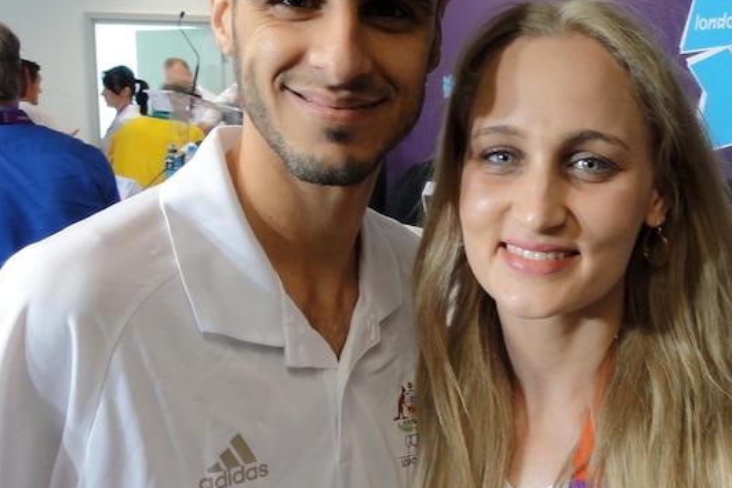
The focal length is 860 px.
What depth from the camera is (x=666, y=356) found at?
1.12m

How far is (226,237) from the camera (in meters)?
1.06

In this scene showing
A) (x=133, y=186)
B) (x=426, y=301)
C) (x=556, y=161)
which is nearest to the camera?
(x=556, y=161)

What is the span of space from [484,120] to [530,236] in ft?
0.57

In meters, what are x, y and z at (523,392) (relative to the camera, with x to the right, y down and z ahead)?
(0.22, 0.21, 1.22)

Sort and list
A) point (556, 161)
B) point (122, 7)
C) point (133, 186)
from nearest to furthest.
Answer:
point (556, 161) < point (133, 186) < point (122, 7)

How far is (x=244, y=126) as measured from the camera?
1.17 m

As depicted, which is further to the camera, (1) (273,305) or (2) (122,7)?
(2) (122,7)

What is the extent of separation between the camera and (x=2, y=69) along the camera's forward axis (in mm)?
2510

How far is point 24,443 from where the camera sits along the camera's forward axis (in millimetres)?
943

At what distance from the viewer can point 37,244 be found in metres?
1.03

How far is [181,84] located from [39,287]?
14.0 feet

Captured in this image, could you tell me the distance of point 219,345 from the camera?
1.01m

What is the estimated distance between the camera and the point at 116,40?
279 inches

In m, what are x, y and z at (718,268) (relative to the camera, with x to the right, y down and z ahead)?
(0.48, 0.03, 1.13)

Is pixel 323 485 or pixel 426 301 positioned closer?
pixel 323 485

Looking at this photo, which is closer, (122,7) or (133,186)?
(133,186)

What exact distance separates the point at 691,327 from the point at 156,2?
6704 mm

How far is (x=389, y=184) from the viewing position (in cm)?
654

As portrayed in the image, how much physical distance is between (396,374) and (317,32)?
47 centimetres

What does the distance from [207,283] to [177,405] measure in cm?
14

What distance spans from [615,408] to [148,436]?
22.5 inches

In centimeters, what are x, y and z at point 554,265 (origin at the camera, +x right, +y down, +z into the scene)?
(23, 3, 103)
